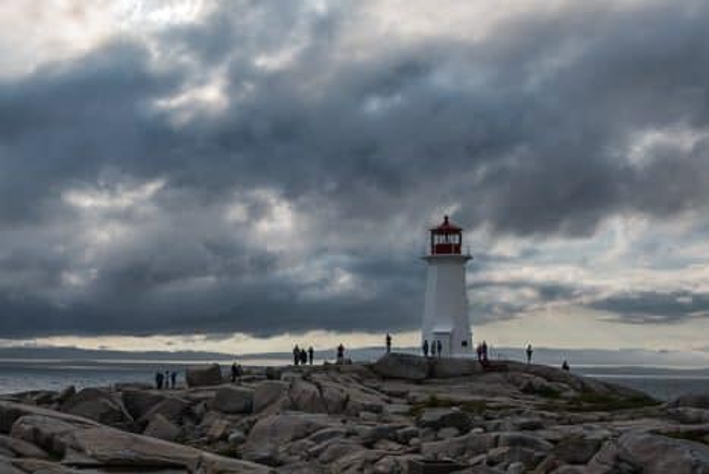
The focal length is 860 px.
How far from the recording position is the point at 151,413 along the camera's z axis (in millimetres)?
46891

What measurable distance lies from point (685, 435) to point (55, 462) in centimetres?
2142

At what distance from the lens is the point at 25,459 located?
24228 millimetres

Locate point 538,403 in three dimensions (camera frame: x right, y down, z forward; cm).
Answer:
(1069, 1006, 5336)

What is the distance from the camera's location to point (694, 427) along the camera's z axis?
33.3m

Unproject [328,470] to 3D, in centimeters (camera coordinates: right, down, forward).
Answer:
(-92, 792, 2897)

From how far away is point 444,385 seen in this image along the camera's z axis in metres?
61.2

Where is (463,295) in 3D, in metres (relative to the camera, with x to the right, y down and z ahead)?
(9.21, 5.32, 77.83)

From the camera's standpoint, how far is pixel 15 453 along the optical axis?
26.0 m

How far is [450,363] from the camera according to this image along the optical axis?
6360cm

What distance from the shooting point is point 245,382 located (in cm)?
6081

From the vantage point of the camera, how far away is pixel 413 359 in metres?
64.3

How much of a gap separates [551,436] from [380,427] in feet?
23.7

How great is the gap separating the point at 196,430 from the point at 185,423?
190cm

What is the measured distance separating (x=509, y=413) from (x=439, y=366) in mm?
19567

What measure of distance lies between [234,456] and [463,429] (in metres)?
9.97

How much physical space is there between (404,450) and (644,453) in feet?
31.2

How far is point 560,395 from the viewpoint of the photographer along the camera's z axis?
5851 cm
